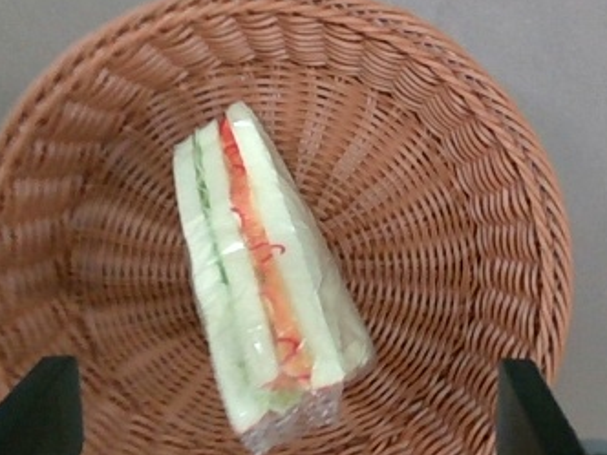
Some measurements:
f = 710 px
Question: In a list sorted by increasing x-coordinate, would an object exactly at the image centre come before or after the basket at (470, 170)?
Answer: before

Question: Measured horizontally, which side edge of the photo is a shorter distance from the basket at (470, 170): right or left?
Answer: right

